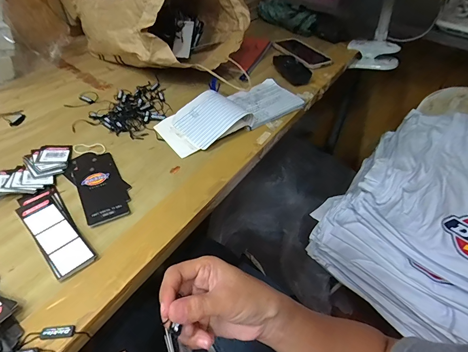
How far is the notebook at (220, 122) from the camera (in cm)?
53.9
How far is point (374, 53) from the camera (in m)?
0.792
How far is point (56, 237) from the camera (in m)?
0.342
